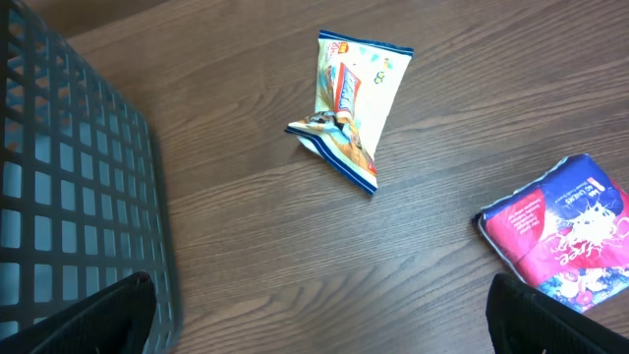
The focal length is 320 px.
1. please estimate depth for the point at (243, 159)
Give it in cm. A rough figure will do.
46 centimeters
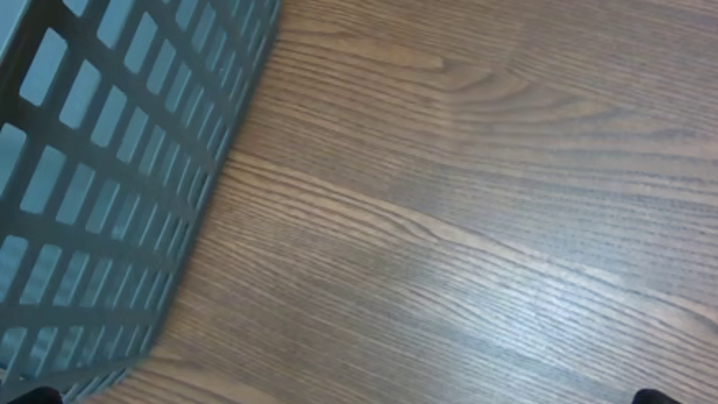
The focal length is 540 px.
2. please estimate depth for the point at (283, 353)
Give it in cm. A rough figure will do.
38 centimeters
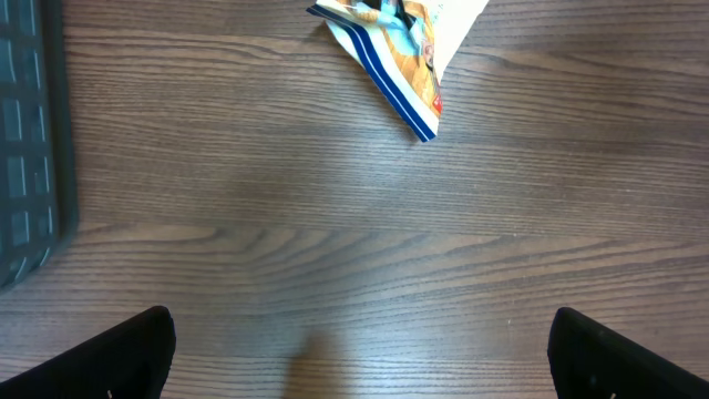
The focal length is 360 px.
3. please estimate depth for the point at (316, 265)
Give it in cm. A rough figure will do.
32 centimeters
